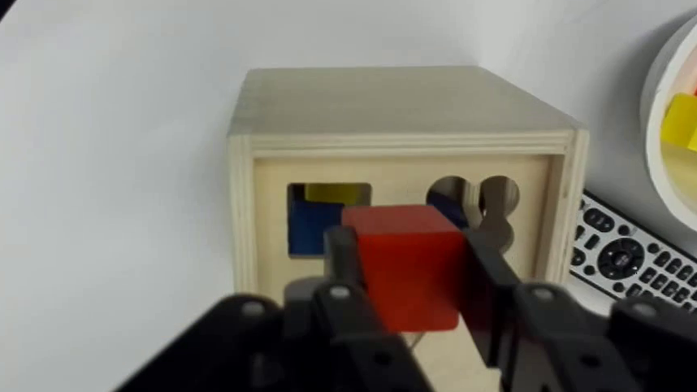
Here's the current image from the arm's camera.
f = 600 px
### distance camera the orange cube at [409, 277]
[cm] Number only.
16.2

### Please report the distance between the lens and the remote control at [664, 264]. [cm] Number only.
40.5

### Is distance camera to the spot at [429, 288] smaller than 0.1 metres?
Nope

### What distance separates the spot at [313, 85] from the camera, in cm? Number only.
31.1

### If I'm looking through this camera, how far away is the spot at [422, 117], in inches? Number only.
10.0

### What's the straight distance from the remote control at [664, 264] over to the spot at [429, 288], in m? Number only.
0.302

